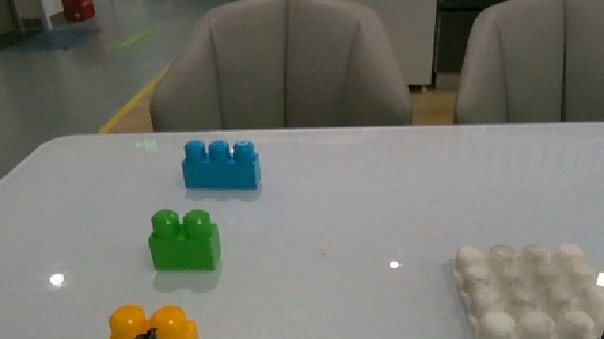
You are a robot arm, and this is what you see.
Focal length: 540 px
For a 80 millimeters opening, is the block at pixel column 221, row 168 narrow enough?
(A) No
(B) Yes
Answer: B
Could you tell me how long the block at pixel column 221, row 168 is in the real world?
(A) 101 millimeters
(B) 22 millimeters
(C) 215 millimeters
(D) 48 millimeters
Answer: A
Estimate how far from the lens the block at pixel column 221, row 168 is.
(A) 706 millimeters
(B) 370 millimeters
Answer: A
